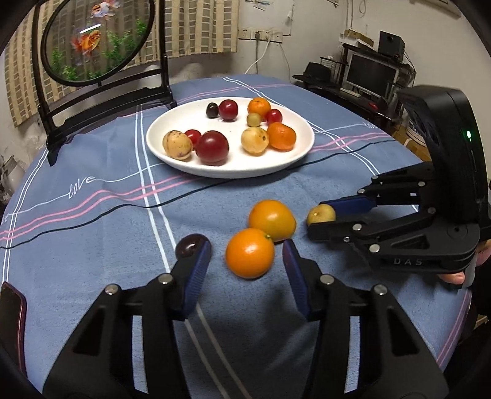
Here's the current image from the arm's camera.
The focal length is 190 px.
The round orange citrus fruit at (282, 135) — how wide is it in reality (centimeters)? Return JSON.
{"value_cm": 4.2}

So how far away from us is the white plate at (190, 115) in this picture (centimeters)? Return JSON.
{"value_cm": 32.7}

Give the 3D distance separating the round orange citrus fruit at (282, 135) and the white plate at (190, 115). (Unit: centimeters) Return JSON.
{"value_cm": 18.9}

